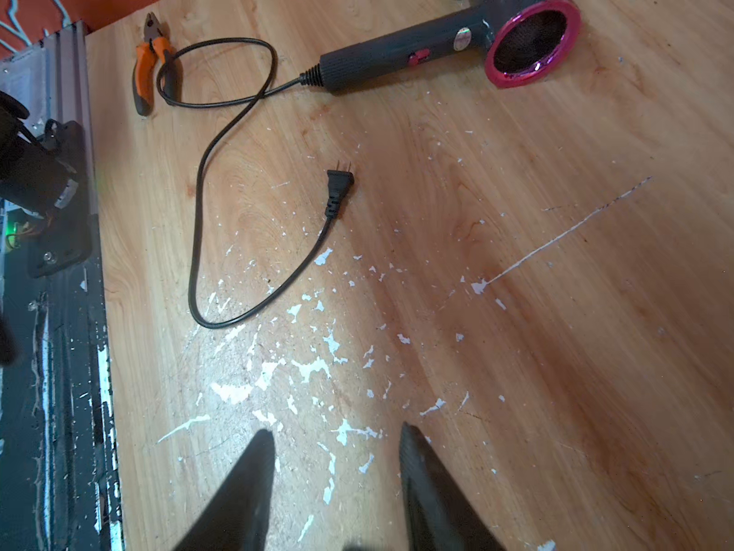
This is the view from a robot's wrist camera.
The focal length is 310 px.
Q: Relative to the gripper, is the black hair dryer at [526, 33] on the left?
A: No
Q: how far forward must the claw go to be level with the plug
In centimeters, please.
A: Moving straight along its axis, the tool tip reaches the level of the plug after 24.8 centimetres.
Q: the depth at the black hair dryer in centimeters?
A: From where the picture was taken, the black hair dryer is about 28.9 centimetres away.
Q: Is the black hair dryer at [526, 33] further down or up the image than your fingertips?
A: In the image, the black hair dryer at [526, 33] appears further up.
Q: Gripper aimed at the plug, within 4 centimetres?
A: Yes
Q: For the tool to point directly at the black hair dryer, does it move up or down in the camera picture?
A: To point right at the black hair dryer, the image-frame shift for the gripper is up.
